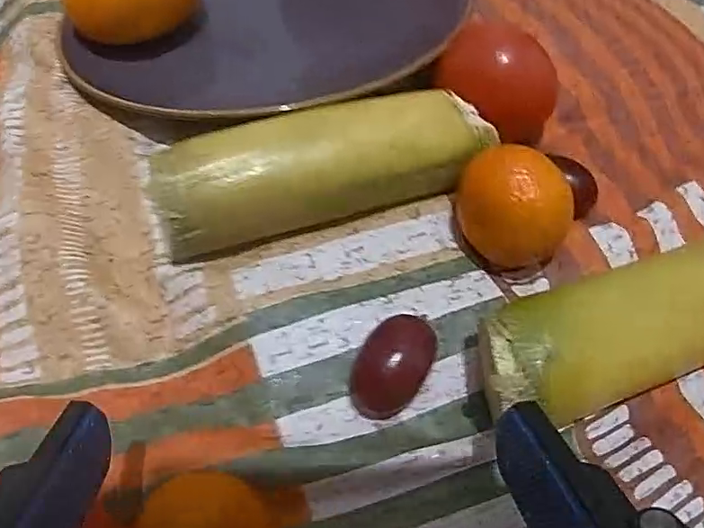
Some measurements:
> If the image is given a quarter turn counterclockwise, would the yellow-green squash at (x=637, y=327) end up above or below the paler green squash at (x=318, y=169)?
(1) above
(2) below
(1)
> If I drag the paler green squash at (x=318, y=169) straight toward the red tomato at (x=498, y=79), which way does it move in the image, left or right?
(1) left
(2) right
(2)
> A horizontal scan of the image sees the yellow-green squash at (x=637, y=327) before the red tomato at (x=498, y=79). At which edge, right or left, does the scan finish?
(1) left
(2) right
(1)
> If you index the photo as a matrix with rows counted from the top, does the dark red grape at (x=394, y=364) sit in a later row than the paler green squash at (x=318, y=169)?
(1) yes
(2) no
(1)
